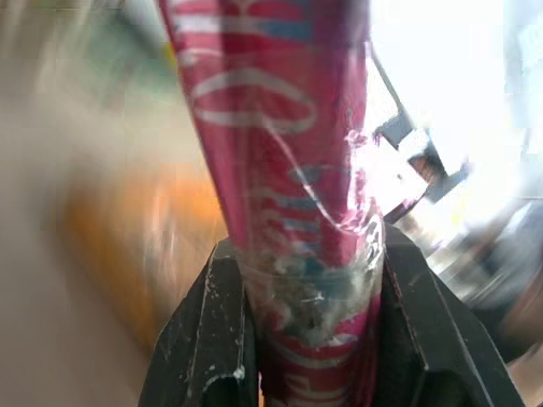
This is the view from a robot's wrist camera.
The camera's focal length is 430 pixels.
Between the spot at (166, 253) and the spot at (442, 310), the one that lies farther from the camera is the spot at (166, 253).
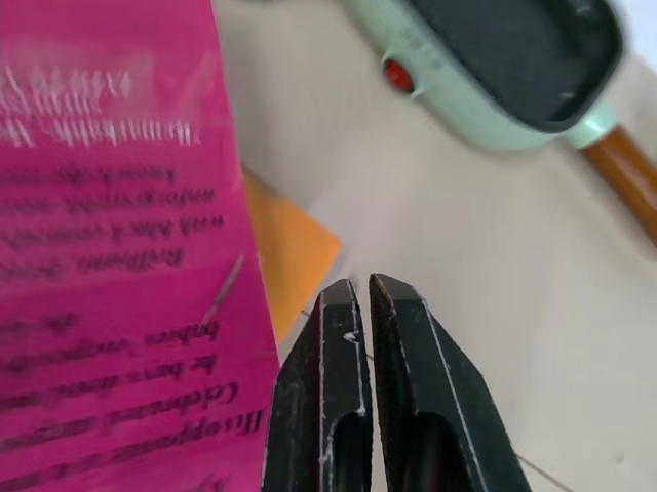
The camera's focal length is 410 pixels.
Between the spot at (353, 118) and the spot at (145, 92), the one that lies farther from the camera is the spot at (353, 118).
